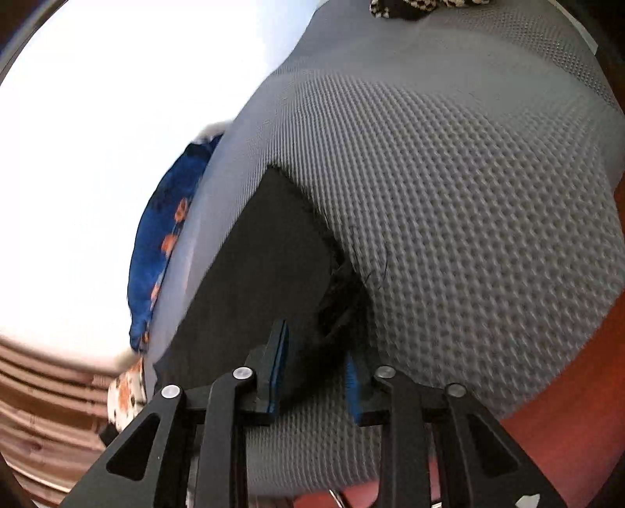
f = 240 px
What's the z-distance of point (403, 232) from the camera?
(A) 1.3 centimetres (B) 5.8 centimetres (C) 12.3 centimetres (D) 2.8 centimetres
(C)
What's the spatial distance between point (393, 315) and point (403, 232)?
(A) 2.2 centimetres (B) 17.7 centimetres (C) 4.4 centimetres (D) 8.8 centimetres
(C)
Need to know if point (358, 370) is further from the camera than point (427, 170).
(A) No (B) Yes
(A)
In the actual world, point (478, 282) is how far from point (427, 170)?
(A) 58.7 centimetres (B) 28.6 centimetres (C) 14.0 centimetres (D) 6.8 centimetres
(D)
